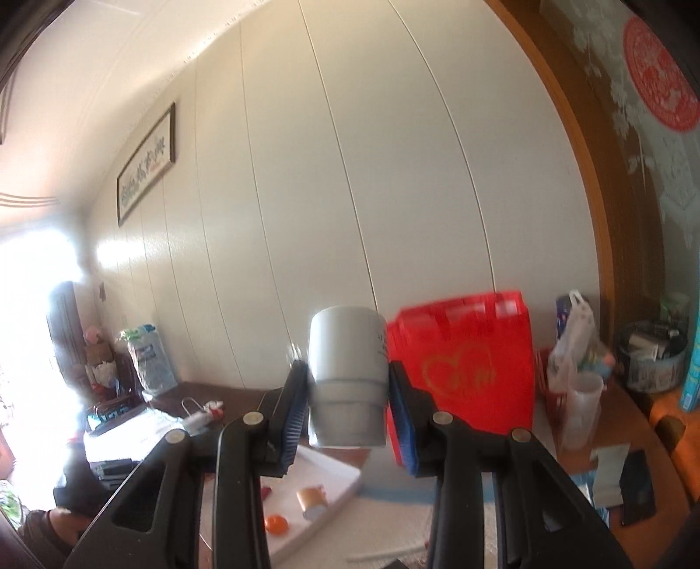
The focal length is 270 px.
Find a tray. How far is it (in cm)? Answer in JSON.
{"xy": [345, 475], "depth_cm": 45.4}
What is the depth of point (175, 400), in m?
1.158
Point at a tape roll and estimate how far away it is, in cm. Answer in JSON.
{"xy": [311, 501], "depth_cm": 35.4}
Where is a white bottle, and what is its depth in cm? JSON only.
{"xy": [348, 376], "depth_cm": 9.7}
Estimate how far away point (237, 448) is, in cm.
6.1
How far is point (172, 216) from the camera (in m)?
1.281
